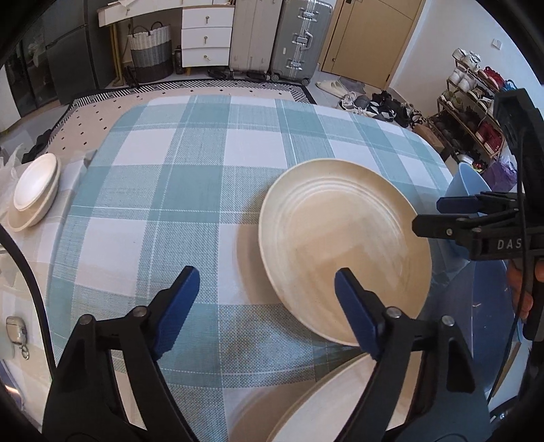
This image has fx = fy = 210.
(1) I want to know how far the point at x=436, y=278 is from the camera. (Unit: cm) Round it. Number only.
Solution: 23
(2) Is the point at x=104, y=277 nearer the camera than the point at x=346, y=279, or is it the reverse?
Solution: point at x=346, y=279
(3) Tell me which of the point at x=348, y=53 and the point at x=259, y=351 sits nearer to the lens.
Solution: point at x=259, y=351
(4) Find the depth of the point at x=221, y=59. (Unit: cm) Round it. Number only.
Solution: 147
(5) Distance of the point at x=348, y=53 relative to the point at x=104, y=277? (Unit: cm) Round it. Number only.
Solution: 301
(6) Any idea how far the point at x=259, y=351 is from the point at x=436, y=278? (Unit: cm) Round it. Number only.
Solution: 29
